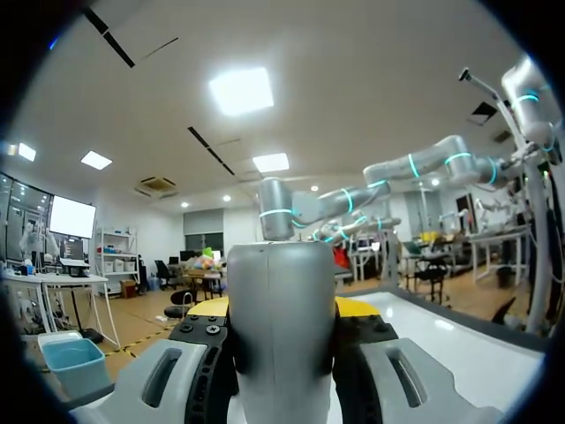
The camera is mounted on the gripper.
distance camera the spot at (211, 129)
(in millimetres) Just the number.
2207
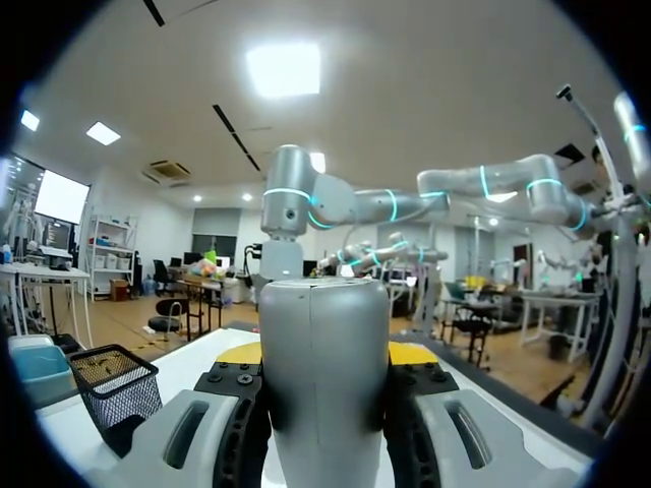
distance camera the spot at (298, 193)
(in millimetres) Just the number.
422
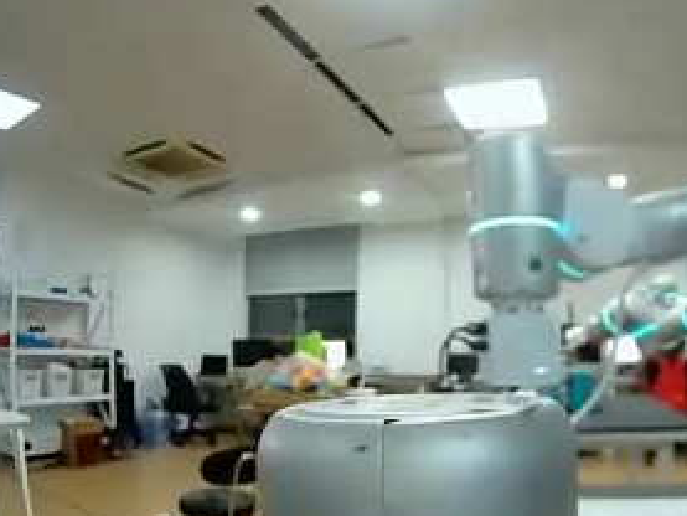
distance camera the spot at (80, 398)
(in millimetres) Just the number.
4134
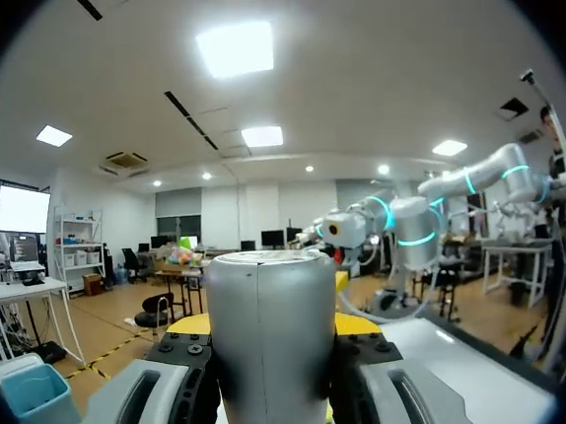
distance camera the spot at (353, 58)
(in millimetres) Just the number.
1526
